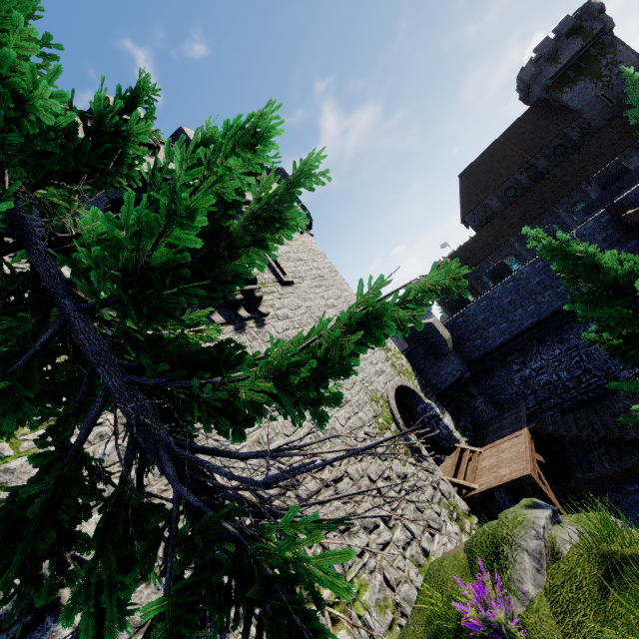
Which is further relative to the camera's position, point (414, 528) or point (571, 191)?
point (571, 191)

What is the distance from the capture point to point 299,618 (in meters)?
1.18

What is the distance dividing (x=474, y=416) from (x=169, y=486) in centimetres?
1508

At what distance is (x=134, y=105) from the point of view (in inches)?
135

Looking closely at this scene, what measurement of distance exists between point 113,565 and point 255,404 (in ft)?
4.41

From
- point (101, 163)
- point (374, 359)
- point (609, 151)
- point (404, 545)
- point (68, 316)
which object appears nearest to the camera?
point (68, 316)

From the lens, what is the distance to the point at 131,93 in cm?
343

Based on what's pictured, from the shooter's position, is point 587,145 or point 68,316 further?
point 587,145

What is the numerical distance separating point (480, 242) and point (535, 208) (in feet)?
20.8

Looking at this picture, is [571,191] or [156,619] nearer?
[156,619]

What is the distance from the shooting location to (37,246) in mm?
2908

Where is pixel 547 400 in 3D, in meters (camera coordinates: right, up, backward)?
(11.84, -4.22, -16.58)

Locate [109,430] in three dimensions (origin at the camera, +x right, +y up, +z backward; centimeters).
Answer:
(-365, -194, -555)

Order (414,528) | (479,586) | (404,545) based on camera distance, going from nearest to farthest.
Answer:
(479,586) < (404,545) < (414,528)

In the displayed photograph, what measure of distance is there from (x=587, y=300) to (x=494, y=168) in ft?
137

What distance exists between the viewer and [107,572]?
2018mm

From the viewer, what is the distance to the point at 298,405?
2246mm

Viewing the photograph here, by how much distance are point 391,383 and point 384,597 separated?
303 inches

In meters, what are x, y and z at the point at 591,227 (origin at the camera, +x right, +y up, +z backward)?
(12.21, 4.14, -14.34)

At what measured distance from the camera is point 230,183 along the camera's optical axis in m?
1.81

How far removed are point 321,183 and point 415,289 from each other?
114 centimetres

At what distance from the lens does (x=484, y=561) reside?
436 cm

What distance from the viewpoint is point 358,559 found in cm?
638
